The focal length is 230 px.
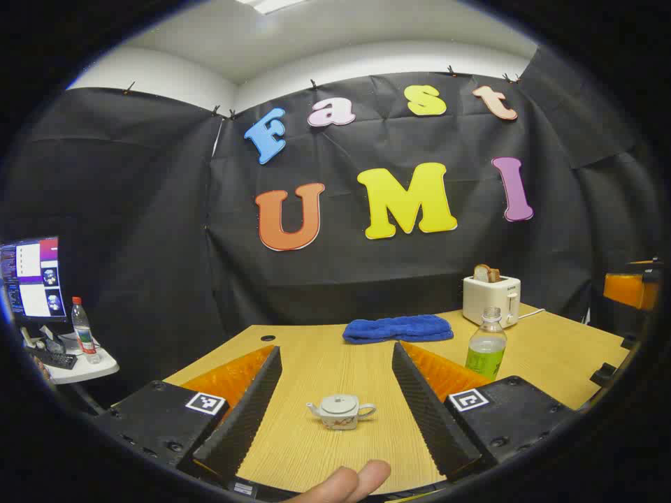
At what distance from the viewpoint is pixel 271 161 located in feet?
3.04

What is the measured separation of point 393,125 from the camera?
2.574 ft

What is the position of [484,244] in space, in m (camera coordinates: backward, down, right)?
(-0.679, -0.033, 0.536)

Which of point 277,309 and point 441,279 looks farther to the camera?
point 277,309

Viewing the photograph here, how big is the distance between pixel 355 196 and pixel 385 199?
0.11 m

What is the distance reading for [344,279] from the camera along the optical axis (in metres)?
0.80

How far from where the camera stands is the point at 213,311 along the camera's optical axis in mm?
860

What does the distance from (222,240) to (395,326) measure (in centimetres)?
79.6

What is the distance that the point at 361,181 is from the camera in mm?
807

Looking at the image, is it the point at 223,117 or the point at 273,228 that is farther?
the point at 223,117

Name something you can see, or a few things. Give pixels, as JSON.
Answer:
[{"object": "person", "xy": [348, 481]}]

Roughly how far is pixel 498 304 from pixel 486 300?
0.04 m

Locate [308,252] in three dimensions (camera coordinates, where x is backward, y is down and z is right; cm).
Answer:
(-83.5, 0.4, -10.1)

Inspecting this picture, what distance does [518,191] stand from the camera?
608 millimetres

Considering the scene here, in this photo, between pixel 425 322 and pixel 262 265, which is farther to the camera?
pixel 262 265

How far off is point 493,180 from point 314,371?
3.057 ft

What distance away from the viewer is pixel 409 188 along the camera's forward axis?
757mm

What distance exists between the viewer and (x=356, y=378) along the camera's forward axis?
0.41m
